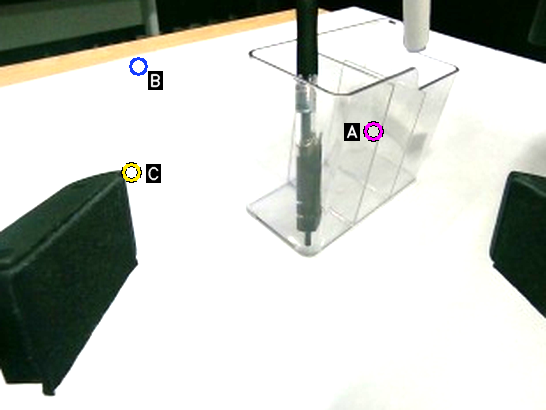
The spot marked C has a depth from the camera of 27.4cm.
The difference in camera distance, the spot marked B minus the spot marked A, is 22.3cm.
